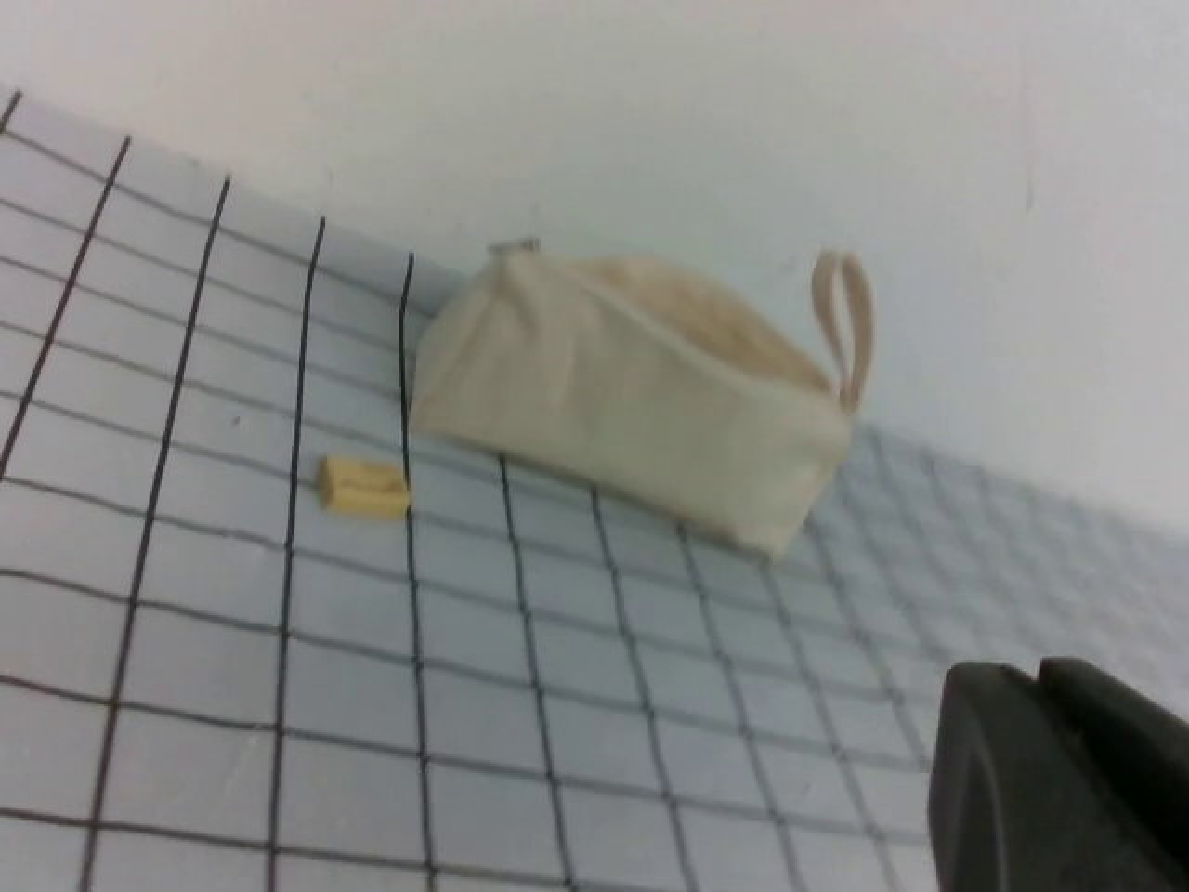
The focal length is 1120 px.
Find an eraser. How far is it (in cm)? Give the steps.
Location: (357, 487)
Edge pixels: (320, 482), (407, 493)
Size in the image = √((407 - 320)² + (493 - 482)²) = 88 px
Actual size ≈ 3.4 cm
Distance from the camera = focal length · actual size / size in the image = 1120 · 3.4 / 88 = 43.3 cm
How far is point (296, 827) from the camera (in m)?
0.331
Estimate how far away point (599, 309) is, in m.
0.464
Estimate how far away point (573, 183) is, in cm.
59.5
